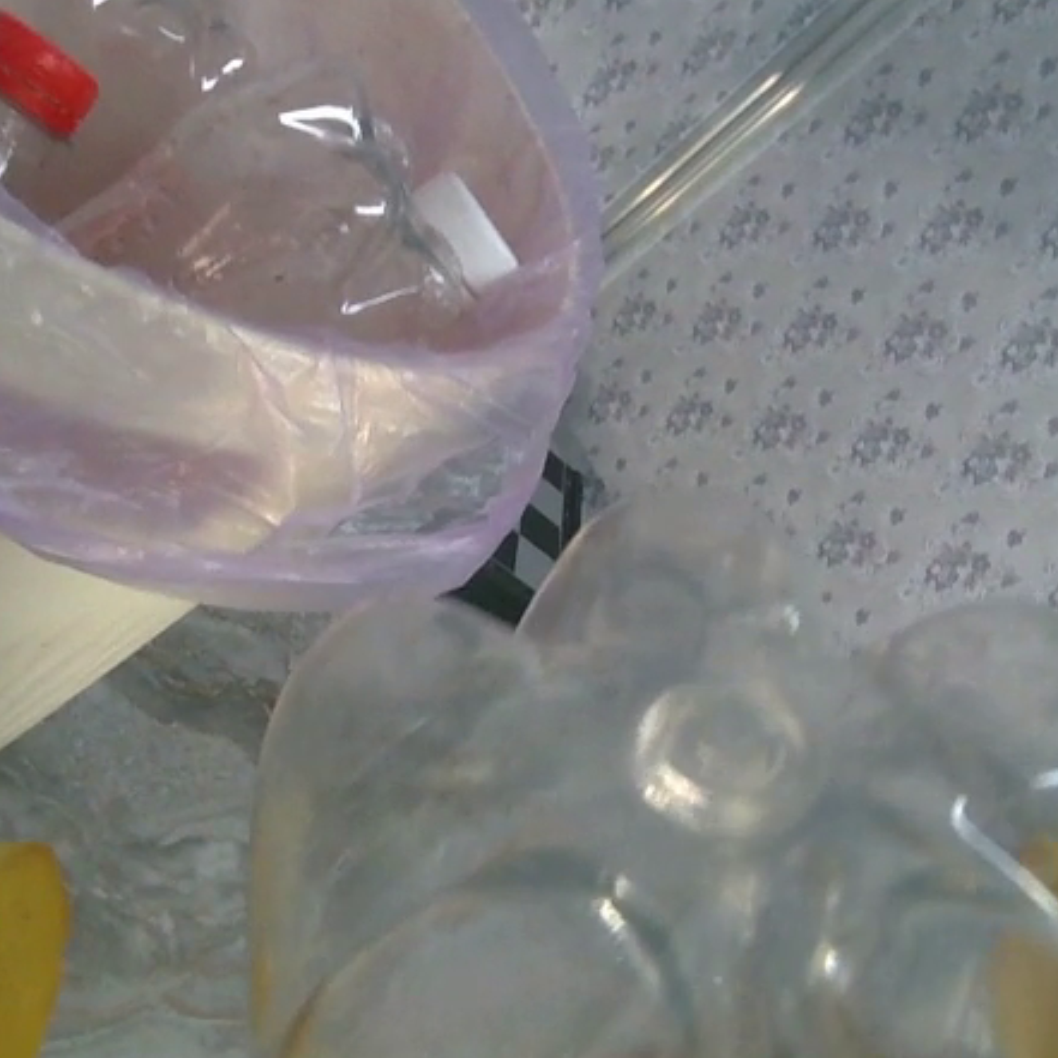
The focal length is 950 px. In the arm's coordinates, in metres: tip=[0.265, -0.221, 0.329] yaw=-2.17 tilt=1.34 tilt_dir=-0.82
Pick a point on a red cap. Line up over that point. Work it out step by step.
Red cap: pixel (10, 56)
Spot straight below the gripper: left of the image
Gap right in the image ≈ -0.102 m (as if seen from straight overhead; perspective puts the point's pixel right of the landing spot)
Gap up in the image ≈ 0.210 m
Image right, in the arm's axes = (cos(yaw), sin(yaw)) = (cos(-2.17), sin(-2.17)) = (-0.564, -0.826)
Image up, in the arm's axes = (-sin(yaw), cos(yaw)) = (0.826, -0.564)
Move = gap right · image right + gap up · image up = -0.102 · (-0.564, -0.826) + 0.210 · (0.826, -0.564) = (0.231, -0.034) m
Goal = tip + move = (0.265, -0.221) + (0.231, -0.034) = (0.496, -0.255) m
Length of the move = √(0.231² + (-0.034)²) = 0.233 m
Already lined up (within 0.02 m)? 0.233 ≥ 0.02, so no
